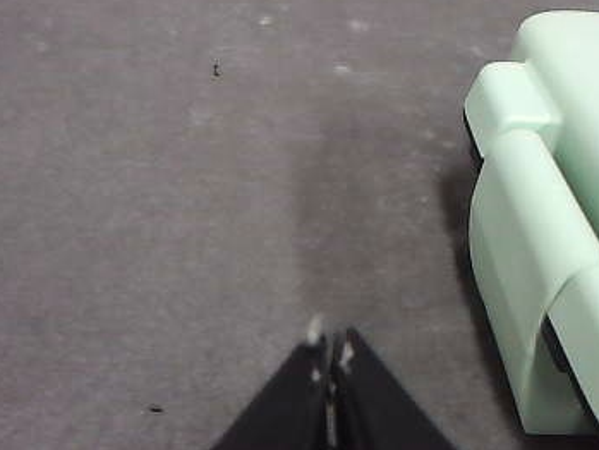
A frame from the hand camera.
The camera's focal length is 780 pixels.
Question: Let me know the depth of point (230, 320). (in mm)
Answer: 291 mm.

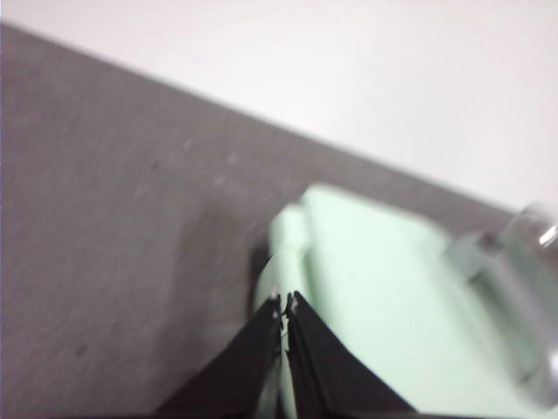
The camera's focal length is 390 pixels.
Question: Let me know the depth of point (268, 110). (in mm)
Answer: 710 mm.

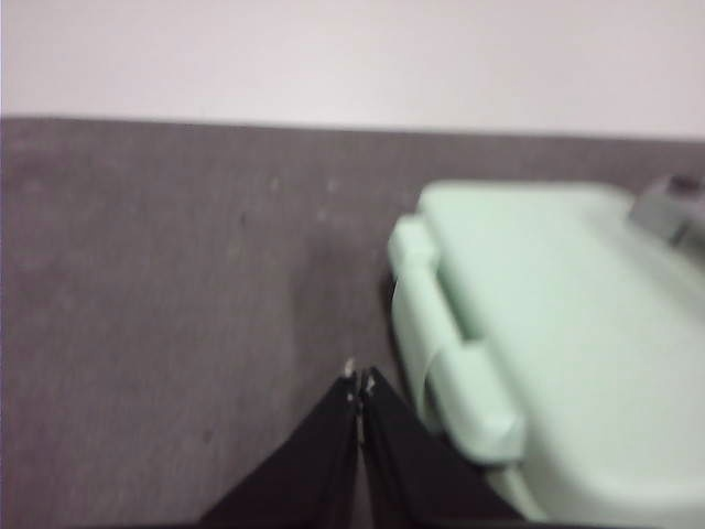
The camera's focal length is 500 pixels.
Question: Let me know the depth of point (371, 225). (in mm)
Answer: 483 mm.

